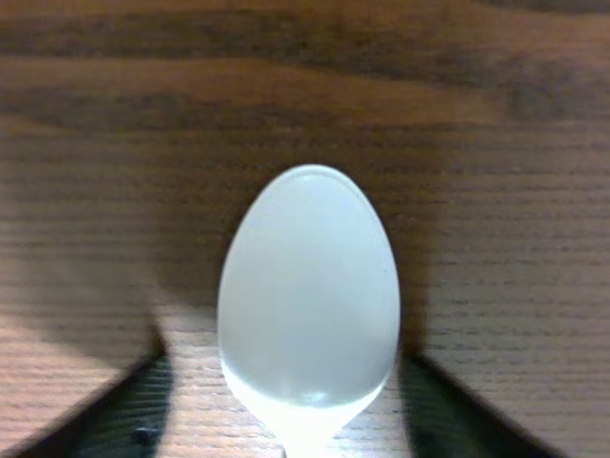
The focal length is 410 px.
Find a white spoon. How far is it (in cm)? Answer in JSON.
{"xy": [308, 290], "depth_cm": 7.7}
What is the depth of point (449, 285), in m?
0.085
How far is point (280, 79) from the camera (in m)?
0.067
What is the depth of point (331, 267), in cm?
7.5
